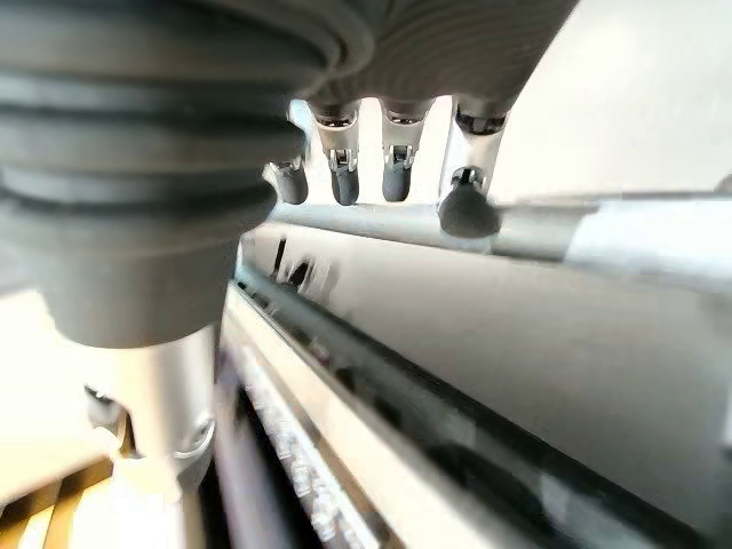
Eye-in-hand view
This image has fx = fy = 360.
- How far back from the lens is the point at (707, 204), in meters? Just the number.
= 0.107
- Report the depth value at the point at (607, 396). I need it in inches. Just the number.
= 7.9
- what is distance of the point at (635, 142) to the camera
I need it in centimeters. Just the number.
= 23.1
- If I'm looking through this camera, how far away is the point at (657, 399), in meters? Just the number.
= 0.183
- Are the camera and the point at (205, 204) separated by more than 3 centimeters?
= Yes.
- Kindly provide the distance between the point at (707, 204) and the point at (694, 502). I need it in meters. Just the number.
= 0.145
